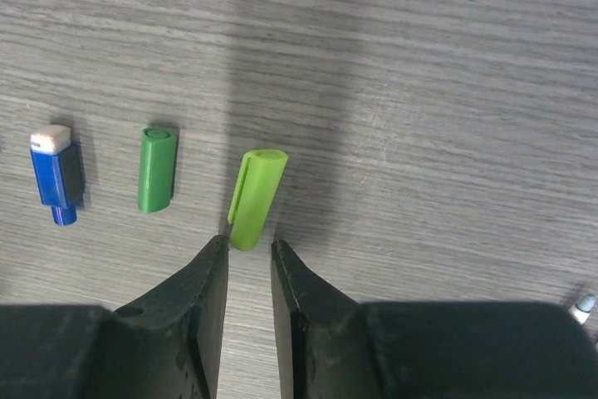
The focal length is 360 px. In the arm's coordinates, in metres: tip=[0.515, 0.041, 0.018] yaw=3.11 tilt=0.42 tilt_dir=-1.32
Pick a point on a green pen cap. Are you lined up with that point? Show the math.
Green pen cap: pixel (262, 166)
Where the gripper would land: (247, 247)
Gap right in the picture ≈ 0.008 m
Gap up in the picture ≈ 0.041 m
Picture right, in the arm's axes = (cos(yaw), sin(yaw)) = (cos(3.11), sin(3.11)) = (-1.000, 0.032)
Picture up, in the arm's axes = (-sin(yaw), cos(yaw)) = (-0.032, -1.000)
Move = gap right * picture right + gap up * picture up = 0.008 * (-1.000, 0.032) + 0.041 * (-0.032, -1.000) = (-0.009, -0.041) m
New position = tip + move = (0.515, 0.041) + (-0.009, -0.041) = (0.506, 0.000) m
Distance to move = sqrt((-0.009)^2 + (-0.041)^2) = 0.042 m
Lined up (within 0.02 m)? 0.042 >= 0.02, so no
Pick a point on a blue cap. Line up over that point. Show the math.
Blue cap: pixel (64, 214)
Where the gripper would land: (247, 247)
Gap right in the picture ≈ -0.073 m
Gap up in the picture ≈ 0.016 m
Picture right, in the arm's axes = (cos(yaw), sin(yaw)) = (cos(3.11), sin(3.11)) = (-1.000, 0.032)
Picture up, in the arm's axes = (-sin(yaw), cos(yaw)) = (-0.032, -1.000)
Move = gap right * picture right + gap up * picture up = -0.073 * (-1.000, 0.032) + 0.016 * (-0.032, -1.000) = (0.072, -0.018) m
New position = tip + move = (0.515, 0.041) + (0.072, -0.018) = (0.587, 0.023) m
Distance to move = sqrt(0.072^2 + (-0.018)^2) = 0.074 m
Lined up before the move (within 0.02 m)? 0.074 >= 0.02, so no
